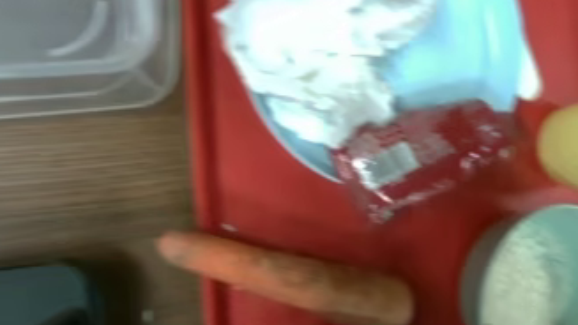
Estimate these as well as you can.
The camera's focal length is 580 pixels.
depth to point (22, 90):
0.305 m.
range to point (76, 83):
0.310 m.
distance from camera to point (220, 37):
0.327 m.
